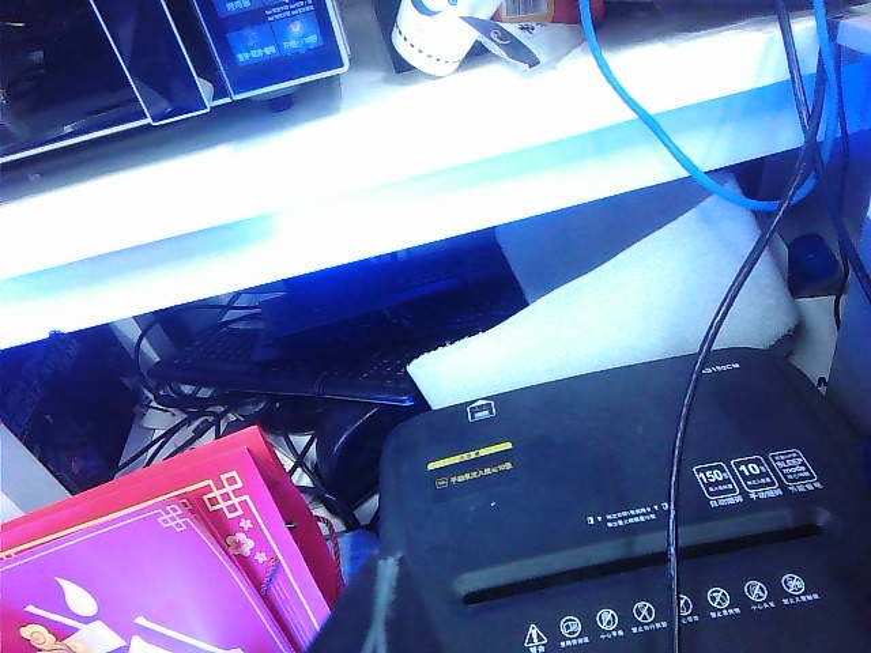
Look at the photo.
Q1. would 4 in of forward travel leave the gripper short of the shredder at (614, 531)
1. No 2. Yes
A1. 2.

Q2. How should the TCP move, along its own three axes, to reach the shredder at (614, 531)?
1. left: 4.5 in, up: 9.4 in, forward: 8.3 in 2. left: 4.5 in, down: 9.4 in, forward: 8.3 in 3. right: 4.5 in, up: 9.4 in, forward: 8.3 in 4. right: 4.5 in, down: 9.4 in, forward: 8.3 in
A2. 4.

